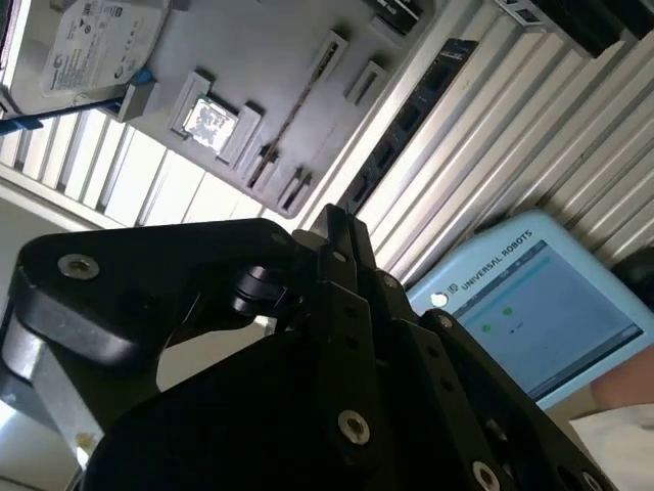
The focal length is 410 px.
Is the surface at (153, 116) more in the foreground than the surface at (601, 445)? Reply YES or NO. YES
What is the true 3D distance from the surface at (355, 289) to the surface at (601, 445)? 81.7 cm
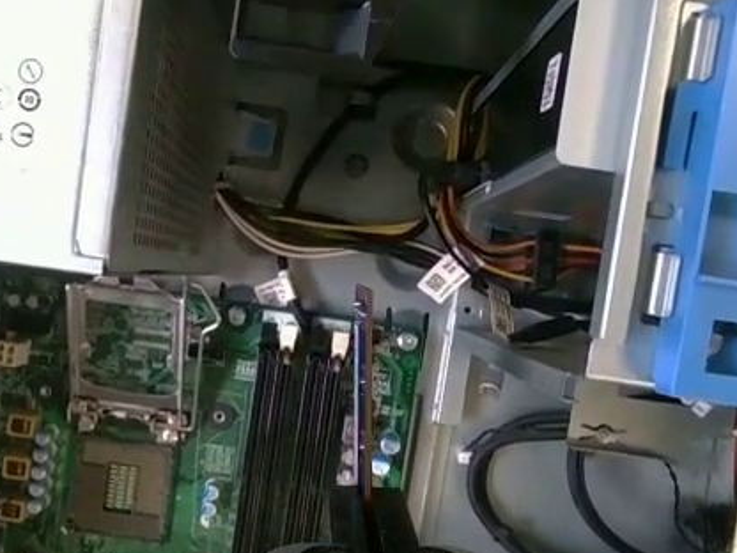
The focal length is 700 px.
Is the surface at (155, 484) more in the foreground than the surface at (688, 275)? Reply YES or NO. NO
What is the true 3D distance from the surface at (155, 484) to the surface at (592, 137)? 22.6 cm
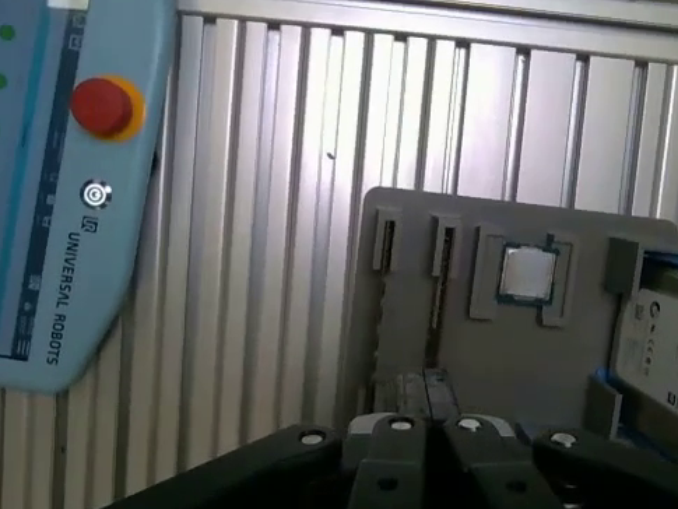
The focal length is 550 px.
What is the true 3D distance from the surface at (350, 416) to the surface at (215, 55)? 24.3 cm
